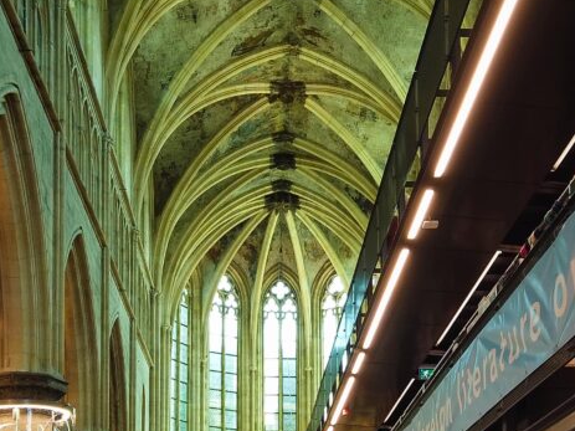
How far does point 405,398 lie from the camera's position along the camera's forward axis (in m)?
21.2

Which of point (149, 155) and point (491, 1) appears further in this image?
point (149, 155)

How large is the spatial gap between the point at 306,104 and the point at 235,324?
12.7 m

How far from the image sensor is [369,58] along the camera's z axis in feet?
108

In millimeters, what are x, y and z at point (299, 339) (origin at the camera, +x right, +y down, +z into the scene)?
(437, 4374, 47521)

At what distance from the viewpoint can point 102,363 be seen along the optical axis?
22.8 metres

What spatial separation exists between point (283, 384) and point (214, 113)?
1427 centimetres

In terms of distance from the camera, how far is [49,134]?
59.9ft

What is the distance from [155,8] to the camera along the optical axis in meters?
27.1

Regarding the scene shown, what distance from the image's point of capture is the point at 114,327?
27.4m

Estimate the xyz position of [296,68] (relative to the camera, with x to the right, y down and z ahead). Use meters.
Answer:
(0.23, -3.79, 35.21)

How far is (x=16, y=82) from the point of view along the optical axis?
15.5m

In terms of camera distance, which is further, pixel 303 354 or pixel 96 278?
pixel 303 354

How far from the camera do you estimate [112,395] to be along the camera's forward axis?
95.8 feet

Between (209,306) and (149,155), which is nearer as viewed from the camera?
(149,155)

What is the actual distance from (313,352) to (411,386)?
2718 centimetres

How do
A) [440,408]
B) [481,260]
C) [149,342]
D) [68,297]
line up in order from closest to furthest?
[440,408] → [481,260] → [68,297] → [149,342]

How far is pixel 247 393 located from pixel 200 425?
9.23 ft

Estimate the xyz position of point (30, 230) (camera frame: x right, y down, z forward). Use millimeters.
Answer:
(-3168, 186, 16766)

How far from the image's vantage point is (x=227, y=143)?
38.2 metres

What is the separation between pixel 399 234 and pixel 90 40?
13.4 meters

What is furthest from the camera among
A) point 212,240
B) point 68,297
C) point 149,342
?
point 212,240

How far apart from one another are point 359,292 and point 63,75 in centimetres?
535
